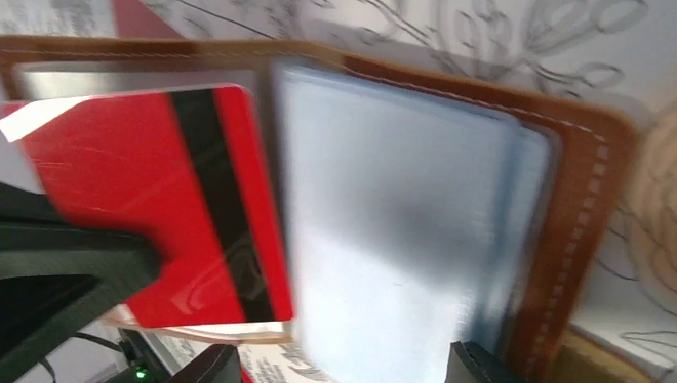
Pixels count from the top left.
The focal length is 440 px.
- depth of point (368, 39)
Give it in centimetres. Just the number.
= 9.5
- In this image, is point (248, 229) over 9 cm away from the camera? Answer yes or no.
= Yes.
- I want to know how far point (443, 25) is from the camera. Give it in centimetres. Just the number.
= 8.1
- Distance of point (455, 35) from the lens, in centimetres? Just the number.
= 8.0
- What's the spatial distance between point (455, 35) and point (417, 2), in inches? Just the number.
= 0.4
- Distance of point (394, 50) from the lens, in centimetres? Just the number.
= 9.1
